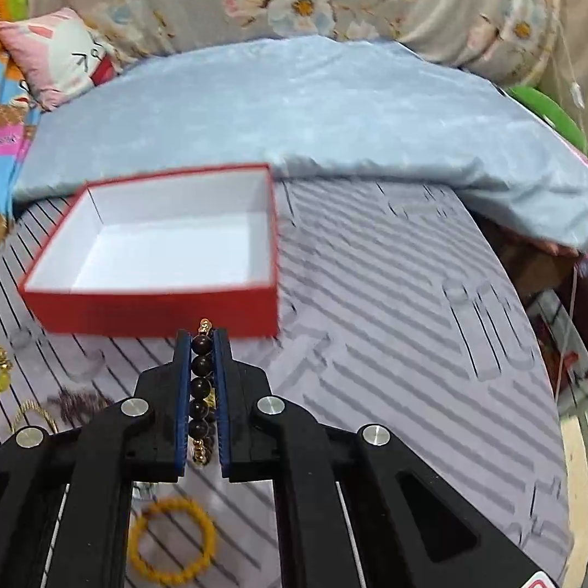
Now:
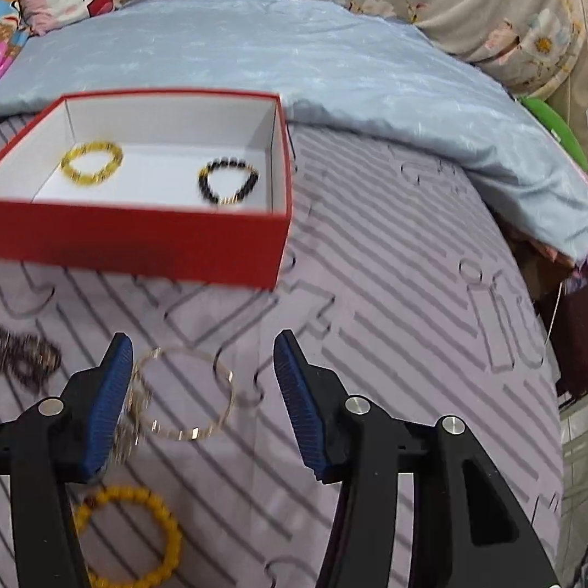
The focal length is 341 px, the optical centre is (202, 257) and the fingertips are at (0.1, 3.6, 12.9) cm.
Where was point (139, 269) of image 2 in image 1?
[169, 333]
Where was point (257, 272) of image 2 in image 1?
[261, 325]
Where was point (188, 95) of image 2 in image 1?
[193, 175]
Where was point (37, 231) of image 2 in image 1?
[85, 313]
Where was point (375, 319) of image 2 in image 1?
[364, 349]
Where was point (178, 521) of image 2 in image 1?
[213, 522]
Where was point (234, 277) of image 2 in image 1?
[243, 332]
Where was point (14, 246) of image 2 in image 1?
[66, 323]
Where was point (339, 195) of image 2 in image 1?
[331, 243]
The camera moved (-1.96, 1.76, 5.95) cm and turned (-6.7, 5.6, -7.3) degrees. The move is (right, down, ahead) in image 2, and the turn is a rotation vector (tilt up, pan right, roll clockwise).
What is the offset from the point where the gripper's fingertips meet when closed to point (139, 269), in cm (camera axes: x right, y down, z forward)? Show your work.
Match in image 1: (169, 333)
Lens distortion: too large to triangulate
Depth by eye ~ 22.7 cm
Right of the camera = (x - centre x) * depth / focal length = (139 - 202) * 22.7 / 341 = -4.2 cm
Down from the camera = (y - centre y) * depth / focal length = (269 - 257) * 22.7 / 341 = 0.8 cm
From the fingertips = (right, down, depth) - fingertips = (-4.2, 0.8, 22.7) - (0.1, 3.6, 12.9) = (-4.3, -2.8, 9.8) cm
Would closing now pinch that exact spot? no
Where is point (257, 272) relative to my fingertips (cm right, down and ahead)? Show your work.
Match in image 1: (261, 325)
Lens distortion: small
Without the rotation = (261, 325) rotated by (6.7, -5.6, 7.3) degrees = (220, 288)
Disparity in x = 220 - 257 = -37 px
Pixels from centre = 220 - 202 = 18 px
Depth = (focal length * move right - pixels from centre * move ahead) / disparity = (341 * (-1.96) - 18 * 5.95) / (-37) = (-668.36 - 107.1) / (-37) = -775.46 / (-37) = 21.0 cm
Right of the camera = (x - centre x) * depth / focal length = (257 - 202) * 21.0 / 341 = 3.4 cm
Down from the camera = (y - centre y) * depth / focal length = (272 - 257) * 21.0 / 341 = 0.9 cm
From the fingertips = (right, down, depth) - fingertips = (3.4, 0.9, 21.0) - (0.1, 3.6, 12.9) = (3.3, -2.7, 8.1) cm
Would closing now pinch that exact spot? no
